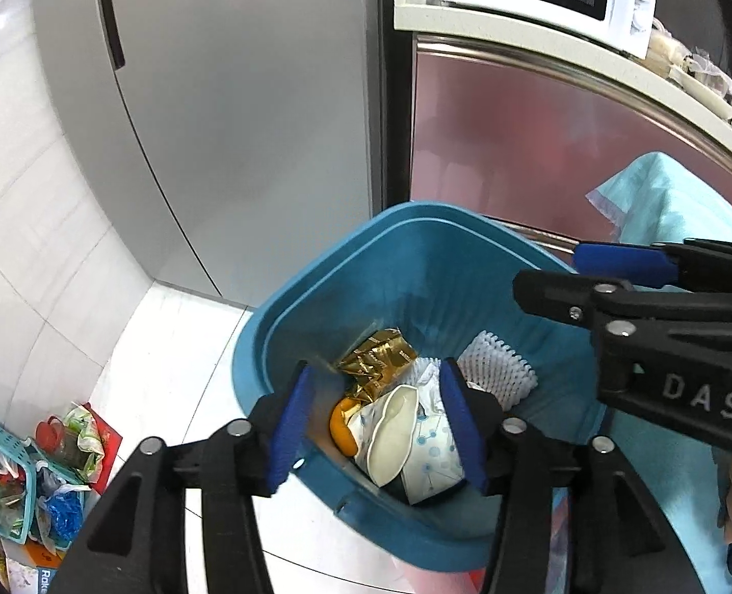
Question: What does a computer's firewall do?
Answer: Filters network traffic

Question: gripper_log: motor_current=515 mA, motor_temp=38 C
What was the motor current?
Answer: The motor current was 515 mA.

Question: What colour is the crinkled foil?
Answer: Shiny gold

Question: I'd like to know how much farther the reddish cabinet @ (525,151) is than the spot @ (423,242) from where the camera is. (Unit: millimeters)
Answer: around 149 millimeters

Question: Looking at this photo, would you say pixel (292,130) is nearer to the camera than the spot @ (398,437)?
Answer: no

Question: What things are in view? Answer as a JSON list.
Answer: ["blue plastic bin", "gold foil", "white foam netting", "orange peel-like item", "patterned tissue", "grey cabinet or fridge doors", "light blue cloth", "black gripper", "basket of packets"]

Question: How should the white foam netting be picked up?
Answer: Pinch it gently, since it is soft and squashes easily.

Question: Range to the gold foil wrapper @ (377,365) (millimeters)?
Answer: around 299 millimeters

